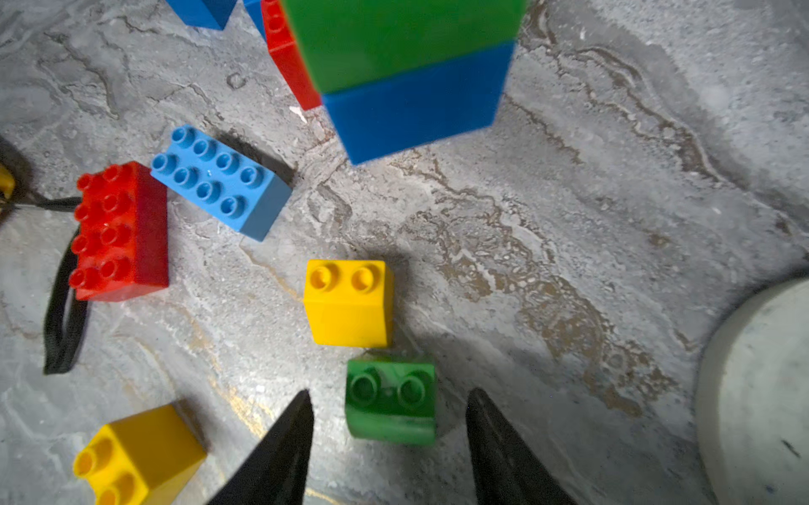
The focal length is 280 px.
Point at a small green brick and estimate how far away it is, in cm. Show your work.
Location: (389, 388)
Edge pixels: (345, 397), (434, 403)
Apparent span = sqrt((434 - 345)**2 + (403 - 397)**2) = 89 px
Actual span ~ 3.1 cm
Distance = focal length * actual span / apparent span = 280 * 3.1 / 89 = 9.8 cm
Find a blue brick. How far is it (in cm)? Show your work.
Location: (237, 190)
Edge pixels: (168, 149), (277, 215)
Apparent span = sqrt((277 - 168)**2 + (215 - 149)**2) = 127 px
Actual span ~ 6.6 cm
Distance = focal length * actual span / apparent span = 280 * 6.6 / 127 = 14.6 cm
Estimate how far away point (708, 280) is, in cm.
11.8
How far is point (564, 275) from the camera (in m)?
0.126
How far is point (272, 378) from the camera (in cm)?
13.4
